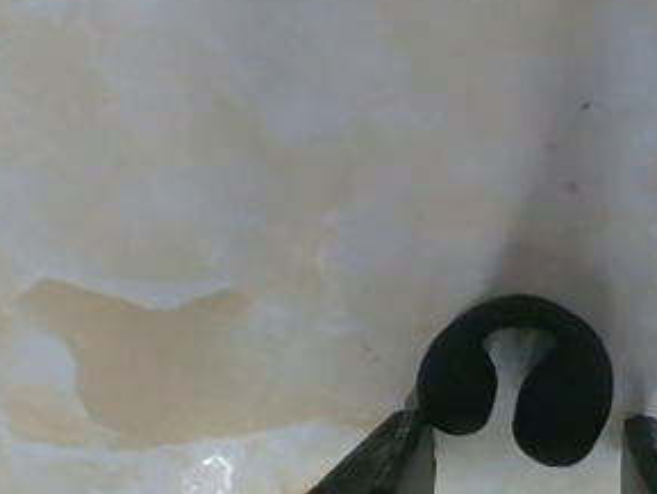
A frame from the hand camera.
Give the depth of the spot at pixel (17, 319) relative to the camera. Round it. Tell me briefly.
About 15 centimetres from the camera.
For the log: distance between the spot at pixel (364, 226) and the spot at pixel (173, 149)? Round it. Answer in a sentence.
I get 3 centimetres.
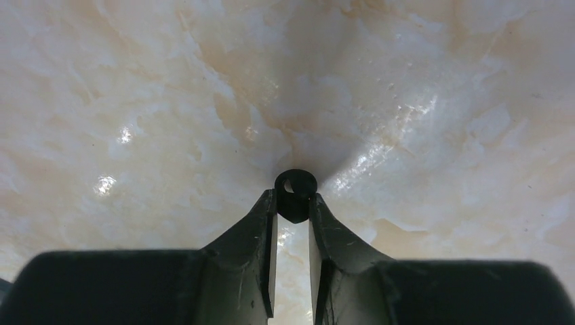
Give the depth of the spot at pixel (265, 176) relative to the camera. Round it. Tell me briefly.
About 15 centimetres from the camera.
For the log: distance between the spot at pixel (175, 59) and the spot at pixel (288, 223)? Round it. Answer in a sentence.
I get 10 centimetres.
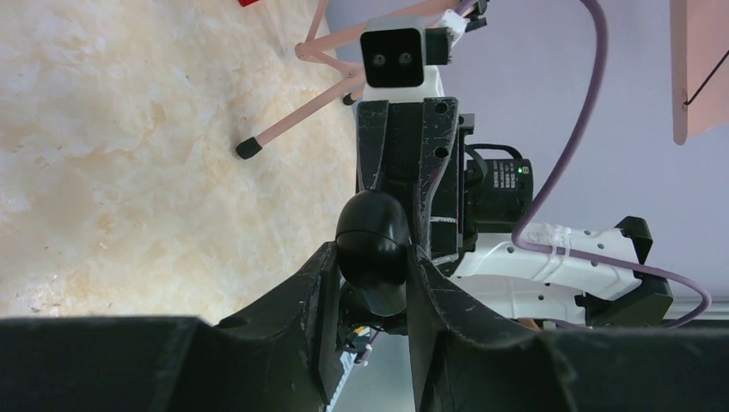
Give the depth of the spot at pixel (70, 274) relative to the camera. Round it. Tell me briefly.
About 26 centimetres from the camera.
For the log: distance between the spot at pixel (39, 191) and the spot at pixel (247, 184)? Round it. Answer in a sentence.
I get 20 centimetres.
